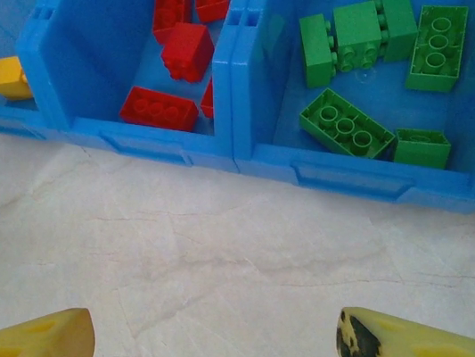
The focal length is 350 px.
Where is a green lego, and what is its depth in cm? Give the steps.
Position in the image: (331, 119)
Opposite edges: (309, 104), (379, 155)
Span in the image = √((379 − 309)² + (155 − 104)²) = 87 px
Actual span ≈ 6.5 cm
Depth = focal length × actual span ÷ span in the image = 350 × 6.5 ÷ 87 = 26.1 cm
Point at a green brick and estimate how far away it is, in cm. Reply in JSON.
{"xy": [420, 147], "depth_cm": 23.2}
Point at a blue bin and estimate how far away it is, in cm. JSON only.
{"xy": [273, 148], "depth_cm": 23.6}
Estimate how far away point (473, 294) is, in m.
0.228
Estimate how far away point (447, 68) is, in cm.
25.8
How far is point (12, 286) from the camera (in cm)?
31.9
